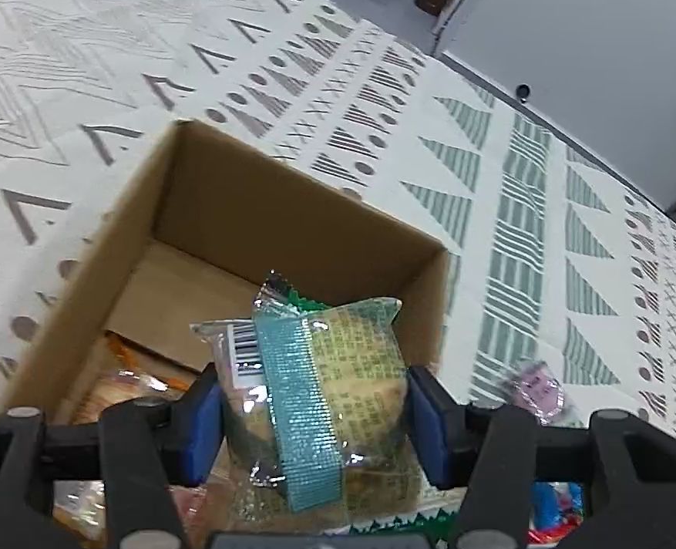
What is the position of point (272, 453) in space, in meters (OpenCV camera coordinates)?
(-0.015, 0.041, 0.125)

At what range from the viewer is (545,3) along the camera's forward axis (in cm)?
133.1

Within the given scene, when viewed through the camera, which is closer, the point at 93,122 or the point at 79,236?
the point at 79,236

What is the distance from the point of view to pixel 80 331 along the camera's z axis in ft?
0.735

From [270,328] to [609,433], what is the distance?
8.2 centimetres

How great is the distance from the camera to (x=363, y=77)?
545 mm

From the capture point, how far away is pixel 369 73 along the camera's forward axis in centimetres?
55.4

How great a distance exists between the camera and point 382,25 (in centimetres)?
157.9

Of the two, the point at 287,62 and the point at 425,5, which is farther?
the point at 425,5

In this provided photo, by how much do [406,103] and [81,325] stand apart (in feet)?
1.370

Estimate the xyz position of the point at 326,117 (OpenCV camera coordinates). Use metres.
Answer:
(-0.010, -0.135, 0.482)

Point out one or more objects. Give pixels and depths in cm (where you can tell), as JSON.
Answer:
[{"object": "orange-wrapped biscuit pack", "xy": [117, 394]}, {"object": "cellophane-wrapped cake", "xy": [325, 390], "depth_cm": 13.0}, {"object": "cardboard box", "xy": [294, 236], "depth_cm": 29.1}]

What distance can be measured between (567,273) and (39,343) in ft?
1.478

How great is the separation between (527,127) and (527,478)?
0.613 meters

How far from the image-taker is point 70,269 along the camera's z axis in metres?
0.288

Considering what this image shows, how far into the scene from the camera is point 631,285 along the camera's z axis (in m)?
0.536

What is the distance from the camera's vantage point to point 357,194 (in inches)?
16.92

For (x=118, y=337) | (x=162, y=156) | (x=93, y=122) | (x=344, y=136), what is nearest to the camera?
(x=162, y=156)
